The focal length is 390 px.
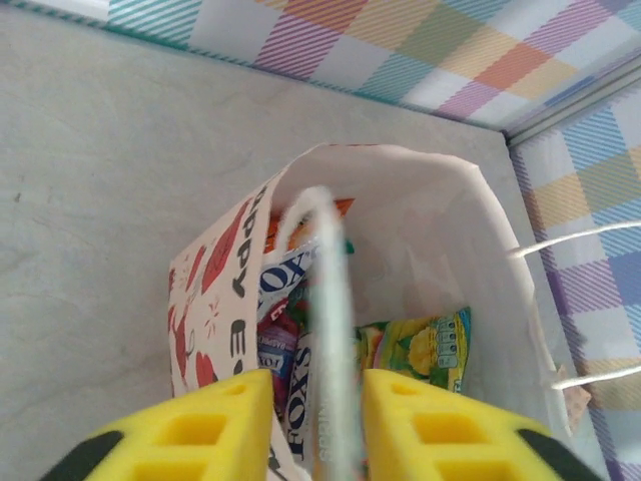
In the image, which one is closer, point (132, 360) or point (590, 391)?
point (132, 360)

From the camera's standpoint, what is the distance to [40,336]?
0.31m

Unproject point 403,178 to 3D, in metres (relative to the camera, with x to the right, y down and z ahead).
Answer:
(0.055, -0.039, 0.244)

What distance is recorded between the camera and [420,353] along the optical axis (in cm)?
26.2

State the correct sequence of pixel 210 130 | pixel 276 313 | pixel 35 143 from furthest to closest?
pixel 210 130
pixel 35 143
pixel 276 313

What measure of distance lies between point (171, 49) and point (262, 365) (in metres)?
0.38

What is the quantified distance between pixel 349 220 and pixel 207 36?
0.32m

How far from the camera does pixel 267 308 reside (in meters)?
0.29

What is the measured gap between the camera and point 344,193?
0.897 ft

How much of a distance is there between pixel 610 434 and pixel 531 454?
0.88 metres

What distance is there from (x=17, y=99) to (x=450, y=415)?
43.8cm

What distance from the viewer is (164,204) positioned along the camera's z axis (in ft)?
1.29

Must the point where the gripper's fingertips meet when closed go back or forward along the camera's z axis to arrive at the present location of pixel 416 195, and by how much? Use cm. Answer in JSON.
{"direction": "forward", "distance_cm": 16.7}

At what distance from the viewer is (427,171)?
23.0 centimetres

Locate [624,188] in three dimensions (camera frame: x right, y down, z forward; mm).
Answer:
(553, -94, 694)

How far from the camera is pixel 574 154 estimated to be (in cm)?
76.3

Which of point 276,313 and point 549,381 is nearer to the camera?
point 549,381

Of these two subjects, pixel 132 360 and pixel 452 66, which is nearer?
pixel 132 360

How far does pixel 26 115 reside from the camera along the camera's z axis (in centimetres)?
35.3

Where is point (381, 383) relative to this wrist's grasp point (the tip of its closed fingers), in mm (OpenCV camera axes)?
(13, -6, -13)

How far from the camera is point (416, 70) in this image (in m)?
0.59

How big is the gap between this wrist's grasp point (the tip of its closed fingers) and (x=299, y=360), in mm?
212

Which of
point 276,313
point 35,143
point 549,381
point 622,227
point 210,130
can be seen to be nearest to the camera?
point 549,381

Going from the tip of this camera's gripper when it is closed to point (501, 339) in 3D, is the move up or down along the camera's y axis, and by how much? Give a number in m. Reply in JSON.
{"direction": "down", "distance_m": 0.027}

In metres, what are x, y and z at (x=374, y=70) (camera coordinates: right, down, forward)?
(0.087, -0.252, 0.577)

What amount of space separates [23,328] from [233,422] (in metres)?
0.33

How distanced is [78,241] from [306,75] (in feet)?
1.24
